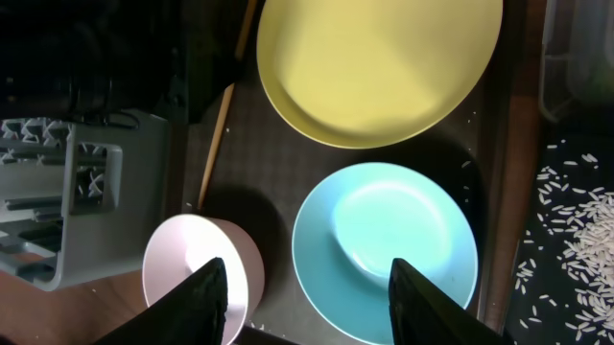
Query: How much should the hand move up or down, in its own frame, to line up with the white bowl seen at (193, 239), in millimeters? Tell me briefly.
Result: Go 116 mm down.
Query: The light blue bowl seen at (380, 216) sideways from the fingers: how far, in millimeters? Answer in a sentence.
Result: I need to move sideways to line up with the light blue bowl seen at (380, 216), and the move is 59 mm right.
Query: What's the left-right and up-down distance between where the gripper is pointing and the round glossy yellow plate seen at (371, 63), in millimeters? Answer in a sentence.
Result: The in-plane displacement between the gripper axis and the round glossy yellow plate amounts to 53 mm right and 46 mm up.
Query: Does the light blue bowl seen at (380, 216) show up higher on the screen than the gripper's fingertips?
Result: Yes.
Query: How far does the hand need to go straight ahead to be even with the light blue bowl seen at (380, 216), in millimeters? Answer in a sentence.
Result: Measured along the approach axis, the fingertips are short of the light blue bowl seen at (380, 216) by 135 mm.
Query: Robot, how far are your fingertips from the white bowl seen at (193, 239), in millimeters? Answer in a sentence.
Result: The separation between the fingertips and the white bowl seen at (193, 239) measures 239 mm.
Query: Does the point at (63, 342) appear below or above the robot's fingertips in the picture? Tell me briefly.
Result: The point at (63, 342) appears below the robot's fingertips in the picture.
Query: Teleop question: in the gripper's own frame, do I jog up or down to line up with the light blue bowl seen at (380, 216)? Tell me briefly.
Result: Go down.
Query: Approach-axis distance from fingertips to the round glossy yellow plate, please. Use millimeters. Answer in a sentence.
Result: The along-axis distance from the fingertips to the round glossy yellow plate works out to 191 mm.
